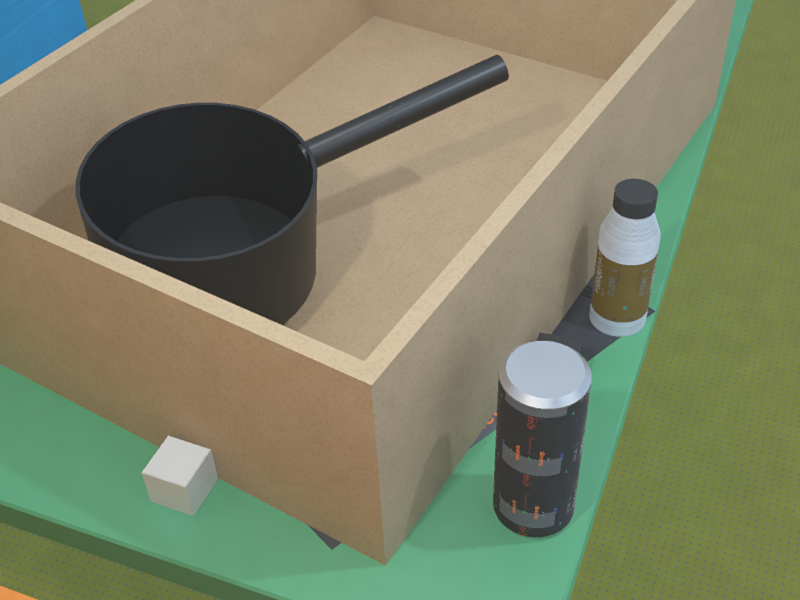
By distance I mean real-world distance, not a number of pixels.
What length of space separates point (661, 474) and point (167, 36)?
1.071m

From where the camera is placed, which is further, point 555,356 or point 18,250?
point 18,250

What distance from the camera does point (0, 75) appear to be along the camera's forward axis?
2.215m

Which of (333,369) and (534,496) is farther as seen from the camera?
(534,496)

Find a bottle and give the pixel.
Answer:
(626, 260)

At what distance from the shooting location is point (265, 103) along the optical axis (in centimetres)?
105.9

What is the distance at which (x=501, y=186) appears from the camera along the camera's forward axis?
0.948 metres

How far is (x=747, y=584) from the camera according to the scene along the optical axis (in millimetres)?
1495

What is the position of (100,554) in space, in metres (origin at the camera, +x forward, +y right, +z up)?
(0.712, -0.201, -0.171)

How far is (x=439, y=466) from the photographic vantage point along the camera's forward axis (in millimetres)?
695

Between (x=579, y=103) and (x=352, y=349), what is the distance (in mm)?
391

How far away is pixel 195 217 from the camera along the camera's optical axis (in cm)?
85.7

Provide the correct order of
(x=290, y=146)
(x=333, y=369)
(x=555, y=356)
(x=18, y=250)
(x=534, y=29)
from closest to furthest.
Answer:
(x=333, y=369) < (x=555, y=356) < (x=18, y=250) < (x=290, y=146) < (x=534, y=29)

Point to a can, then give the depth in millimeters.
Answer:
[539,437], 609 millimeters

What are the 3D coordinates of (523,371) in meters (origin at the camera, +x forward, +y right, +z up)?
(0.607, 0.071, -0.041)

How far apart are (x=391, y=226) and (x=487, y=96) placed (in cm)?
22.1

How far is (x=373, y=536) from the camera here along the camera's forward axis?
656 millimetres

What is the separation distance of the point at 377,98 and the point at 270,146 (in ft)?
0.861

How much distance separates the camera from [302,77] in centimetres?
109.2
